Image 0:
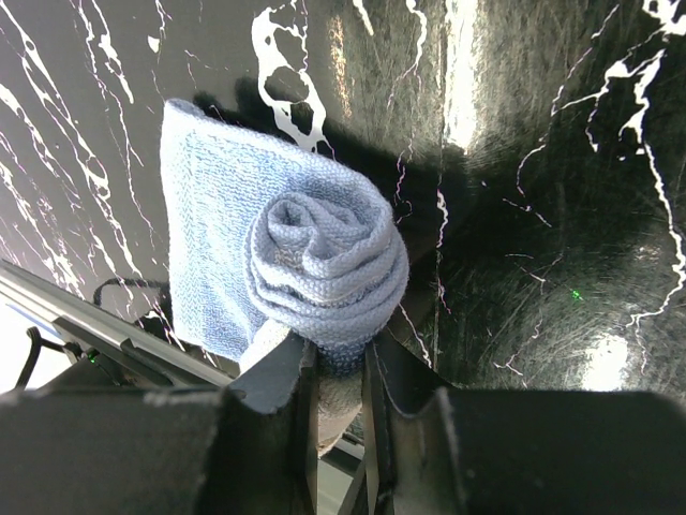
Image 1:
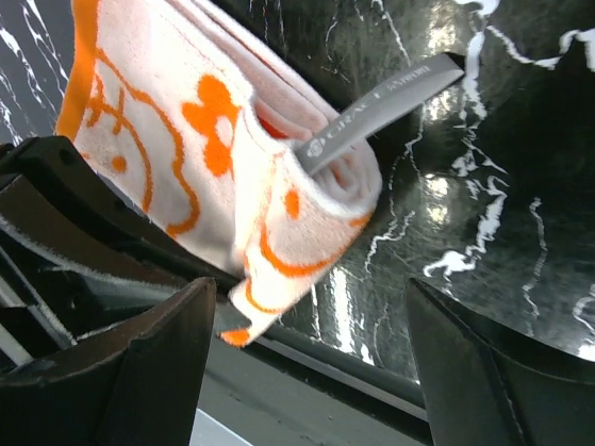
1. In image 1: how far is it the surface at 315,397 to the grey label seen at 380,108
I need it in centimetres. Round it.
21 centimeters.
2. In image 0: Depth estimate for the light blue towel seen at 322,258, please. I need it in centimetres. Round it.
11 centimeters.
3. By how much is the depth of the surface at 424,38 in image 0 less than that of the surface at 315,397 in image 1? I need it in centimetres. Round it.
17 centimeters.
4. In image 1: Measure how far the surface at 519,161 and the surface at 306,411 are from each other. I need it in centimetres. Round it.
23 centimeters.
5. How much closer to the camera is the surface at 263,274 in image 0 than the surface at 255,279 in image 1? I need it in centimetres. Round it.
7 centimeters.
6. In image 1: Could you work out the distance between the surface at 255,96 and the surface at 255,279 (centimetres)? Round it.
8 centimeters.
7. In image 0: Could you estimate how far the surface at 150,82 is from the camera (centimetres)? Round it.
17 centimeters.
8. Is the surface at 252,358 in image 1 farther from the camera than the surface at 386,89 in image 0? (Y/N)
Y.
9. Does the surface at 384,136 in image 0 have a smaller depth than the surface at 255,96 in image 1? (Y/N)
Y.
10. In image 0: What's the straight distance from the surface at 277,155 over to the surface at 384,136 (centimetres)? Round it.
3 centimeters.
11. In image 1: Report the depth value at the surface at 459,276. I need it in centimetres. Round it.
17 centimeters.
